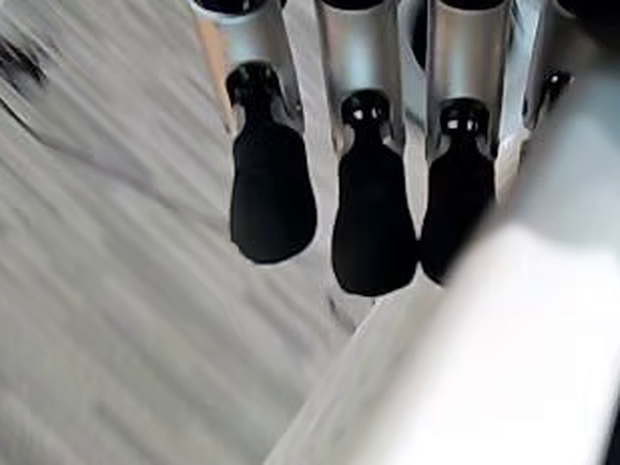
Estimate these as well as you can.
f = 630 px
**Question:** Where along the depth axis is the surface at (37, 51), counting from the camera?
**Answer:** 135 centimeters

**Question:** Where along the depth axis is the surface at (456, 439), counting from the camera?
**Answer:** 5 centimeters

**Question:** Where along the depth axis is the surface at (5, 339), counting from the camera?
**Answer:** 87 centimeters

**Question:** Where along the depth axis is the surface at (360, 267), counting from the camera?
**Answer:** 11 centimeters

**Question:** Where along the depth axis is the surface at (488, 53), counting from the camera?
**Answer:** 10 centimeters

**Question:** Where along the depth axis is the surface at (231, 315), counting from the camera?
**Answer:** 107 centimeters

